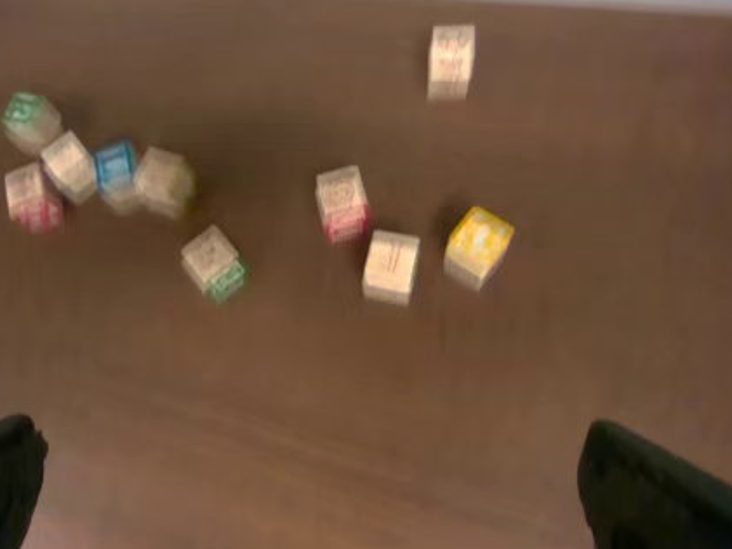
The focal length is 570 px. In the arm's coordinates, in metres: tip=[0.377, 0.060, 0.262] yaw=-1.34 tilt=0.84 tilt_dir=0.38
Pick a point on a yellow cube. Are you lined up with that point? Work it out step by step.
Yellow cube: pixel (479, 245)
Where the gripper would land if lowered vertically: (380, 471)
Gap right in the picture: about 0.068 m
Gap up in the picture: about 0.132 m
Picture right, in the arm's axes = (cos(yaw), sin(yaw)) = (cos(-1.34), sin(-1.34)) = (0.229, -0.973)
Picture up, in the arm's axes = (-sin(yaw), cos(yaw)) = (0.973, 0.229)
Move = gap right * picture right + gap up * picture up = 0.068 * (0.229, -0.973) + 0.132 * (0.973, 0.229) = (0.144, -0.036) m
Target = tip + move = (0.377, 0.060) + (0.144, -0.036) = (0.521, 0.024) m
Length of the move = sqrt(0.144^2 + (-0.036)^2) = 0.148 m
Lined up (within 0.02 m)? 0.148 >= 0.02, so no
